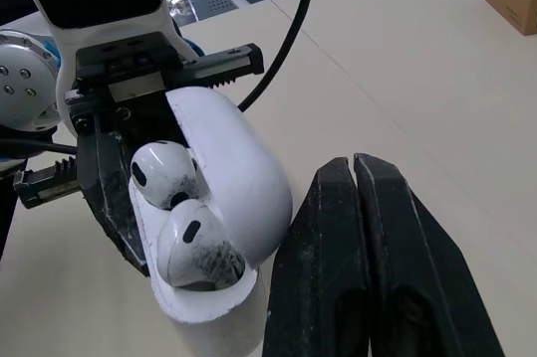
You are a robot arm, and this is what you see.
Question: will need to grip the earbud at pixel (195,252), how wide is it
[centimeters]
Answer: 1.3 cm

